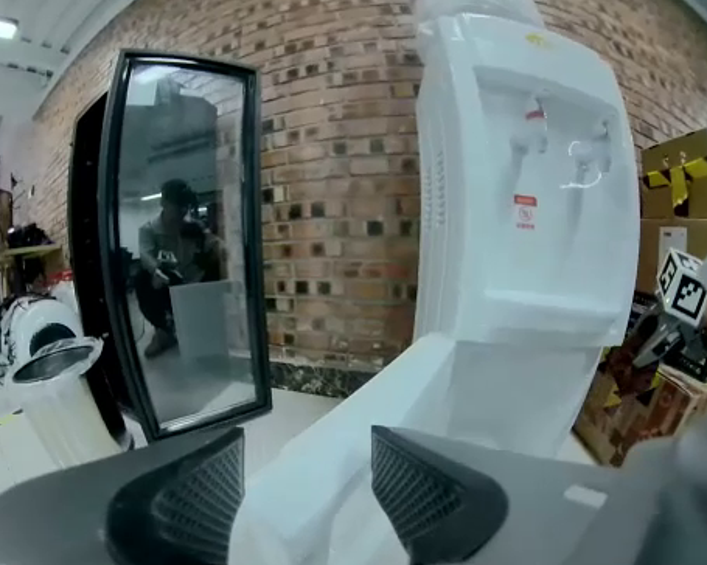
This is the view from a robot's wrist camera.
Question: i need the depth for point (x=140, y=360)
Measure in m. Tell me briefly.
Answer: About 0.385 m from the camera.

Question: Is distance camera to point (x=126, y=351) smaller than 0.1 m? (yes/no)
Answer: no

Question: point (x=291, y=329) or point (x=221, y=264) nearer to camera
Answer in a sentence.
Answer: That would be point (x=221, y=264).

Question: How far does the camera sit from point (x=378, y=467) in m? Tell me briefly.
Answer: Roughly 0.084 m.

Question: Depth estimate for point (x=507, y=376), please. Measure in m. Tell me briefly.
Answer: About 0.318 m.

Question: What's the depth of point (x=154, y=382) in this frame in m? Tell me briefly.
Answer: Maybe 0.411 m.

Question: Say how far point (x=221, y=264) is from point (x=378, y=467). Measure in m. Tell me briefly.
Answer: 0.588 m

